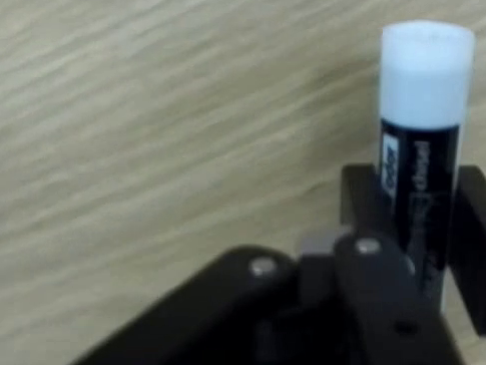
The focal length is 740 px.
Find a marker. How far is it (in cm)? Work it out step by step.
Location: (428, 46)
Endpoints: (378, 157), (456, 165)
Span in the image = sqrt((456 - 378)^2 + (165 - 157)^2) = 78 px
True span ≈ 1.6 cm
Distance = focal length * true span / span in the image = 740 * 1.6 / 78 = 15.2 cm
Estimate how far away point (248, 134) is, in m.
0.190
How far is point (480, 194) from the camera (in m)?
0.152
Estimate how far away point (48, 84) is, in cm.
18.4
